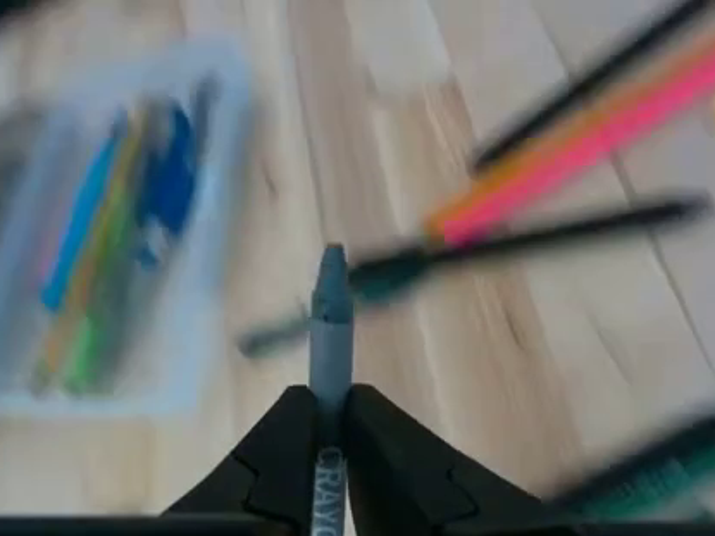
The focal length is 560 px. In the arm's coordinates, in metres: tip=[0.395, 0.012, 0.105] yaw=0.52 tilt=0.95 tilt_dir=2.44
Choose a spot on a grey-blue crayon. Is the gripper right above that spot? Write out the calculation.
Grey-blue crayon: at (331, 309)
Going straight down, the gripper lands at: (334, 413)
Offset right in the image ≈ 0.007 m
Offset up in the image ≈ 0.012 m
Image right, in the arm's axes = (cos(yaw), sin(yaw)) = (cos(0.52), sin(0.52)) = (0.868, 0.497)
Image up, in the arm's axes = (-sin(yaw), cos(yaw)) = (-0.497, 0.868)
Move = offset right · image right + offset up · image up = 0.007 · (0.868, 0.497) + 0.012 · (-0.497, 0.868) = (0.000, 0.014) m
New position = tip + move = (0.395, 0.012) + (0.000, 0.014) = (0.395, 0.026) m
Length of the move = √(0.000² + 0.014²) = 0.014 m
Lined up (within 0.02 m)? 0.014 < 0.02, so yes
